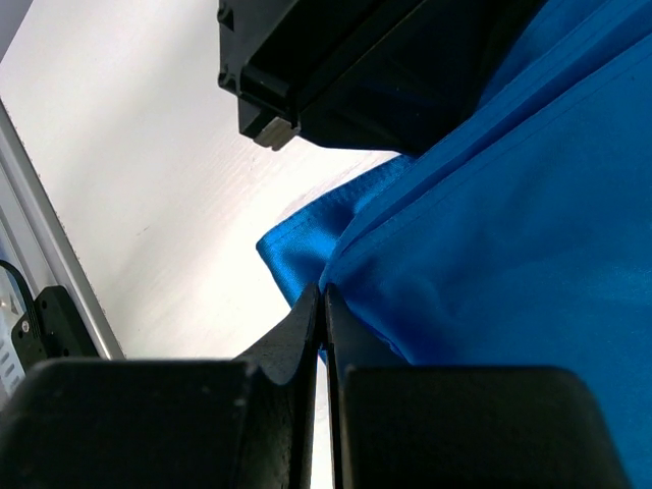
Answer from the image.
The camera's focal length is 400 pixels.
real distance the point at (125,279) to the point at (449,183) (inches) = 8.1
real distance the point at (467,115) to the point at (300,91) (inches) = 2.7
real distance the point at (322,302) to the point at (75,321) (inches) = 8.9
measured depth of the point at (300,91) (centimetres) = 8.5
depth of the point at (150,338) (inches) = 9.6
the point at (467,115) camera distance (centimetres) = 12.8
